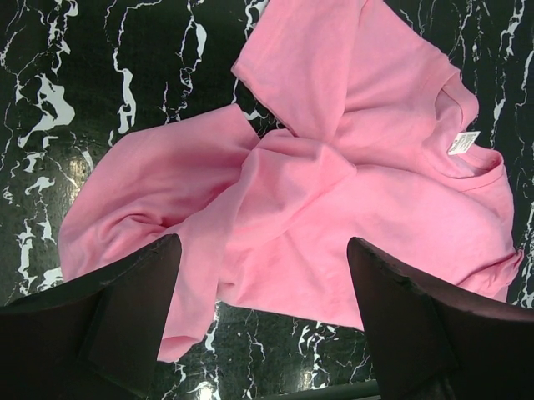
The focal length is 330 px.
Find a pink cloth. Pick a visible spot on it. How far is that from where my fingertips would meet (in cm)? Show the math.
Where the fingertips would meet: pixel (264, 245), depth ≈ 14.9 cm
Pink cloth: pixel (373, 106), depth ≈ 33.4 cm
Forward = object depth - fingertip depth = 33.4 - 14.9 = 18.5 cm
Right of the fingertips ≈ 11.0 cm
Down from the fingertips ≈ -11.9 cm
Straight-line distance = √(forward² + right² + down²) = √(18.5² + 11.0² + (-11.9)²) = 24.6 cm
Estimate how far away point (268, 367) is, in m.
0.358
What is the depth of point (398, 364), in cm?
9.5
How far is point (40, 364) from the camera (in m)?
0.061
